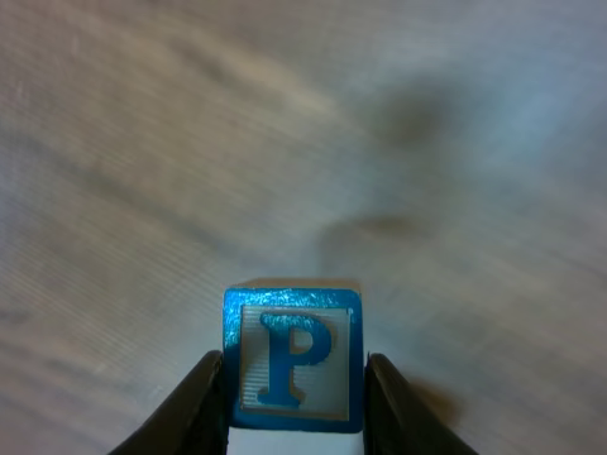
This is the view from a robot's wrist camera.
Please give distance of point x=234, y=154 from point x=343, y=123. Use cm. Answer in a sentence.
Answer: The distance separating point x=234, y=154 and point x=343, y=123 is roughly 4.6 centimetres.
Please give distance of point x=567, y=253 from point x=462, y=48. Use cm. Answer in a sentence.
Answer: The distance separating point x=567, y=253 and point x=462, y=48 is roughly 7.9 centimetres.
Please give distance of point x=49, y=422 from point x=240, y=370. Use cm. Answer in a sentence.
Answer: The distance separating point x=49, y=422 and point x=240, y=370 is roughly 19.6 centimetres.
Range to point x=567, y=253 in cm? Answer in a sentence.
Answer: Measured from the camera, point x=567, y=253 is 14.2 centimetres away.
